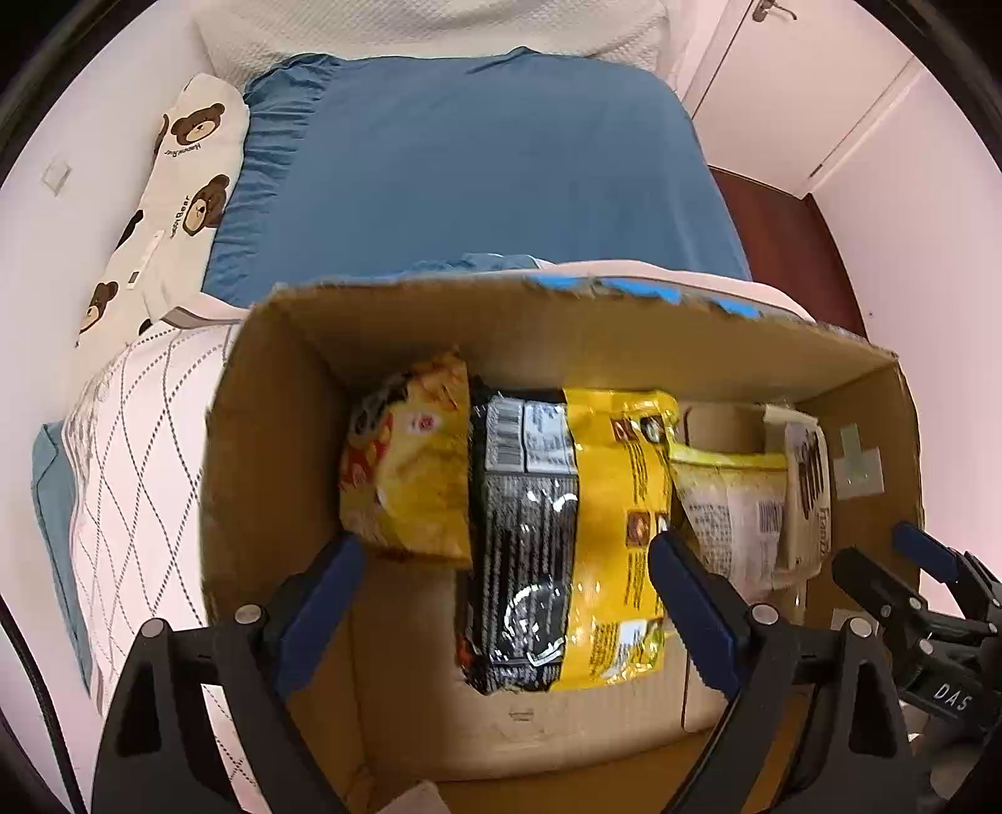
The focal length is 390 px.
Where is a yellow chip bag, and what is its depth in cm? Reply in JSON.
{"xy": [408, 464], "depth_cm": 12.7}
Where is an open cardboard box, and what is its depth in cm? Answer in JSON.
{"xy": [276, 439], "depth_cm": 11.1}
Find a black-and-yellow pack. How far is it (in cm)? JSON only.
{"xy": [564, 533], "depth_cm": 15.2}
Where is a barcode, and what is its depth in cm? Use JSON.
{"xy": [769, 518], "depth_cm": 15.3}
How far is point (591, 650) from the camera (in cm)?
14.5
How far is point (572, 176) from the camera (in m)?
0.611
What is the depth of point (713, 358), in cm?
14.4
